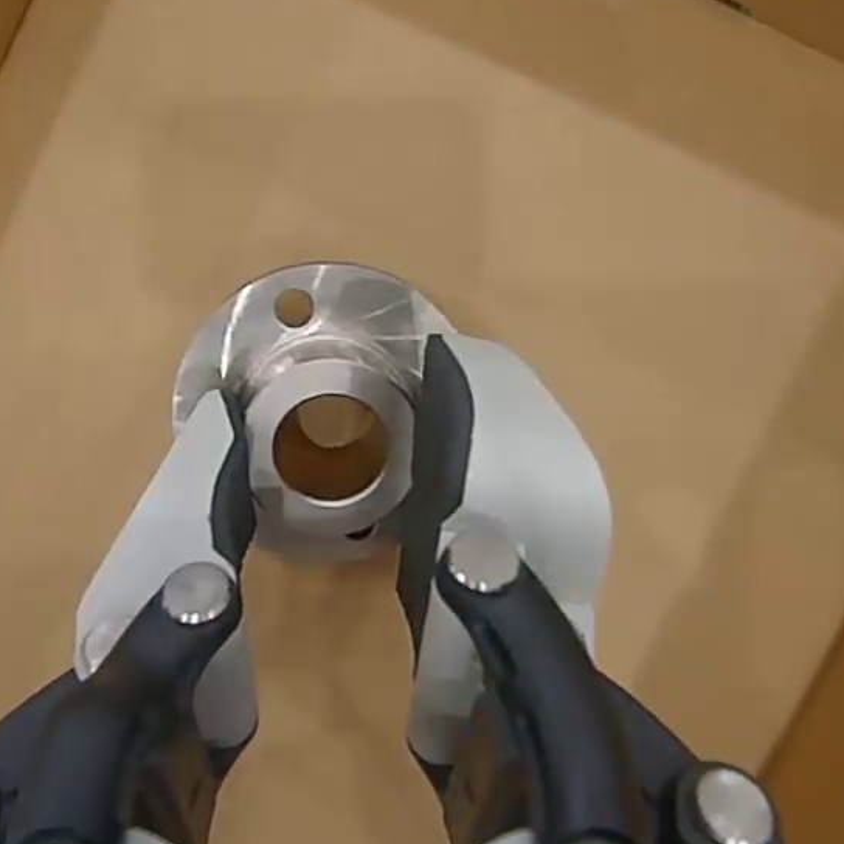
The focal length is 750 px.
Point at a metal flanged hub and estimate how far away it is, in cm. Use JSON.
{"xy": [317, 349], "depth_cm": 12.4}
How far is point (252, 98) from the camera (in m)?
0.144
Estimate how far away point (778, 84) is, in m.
0.140
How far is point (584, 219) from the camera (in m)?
0.143
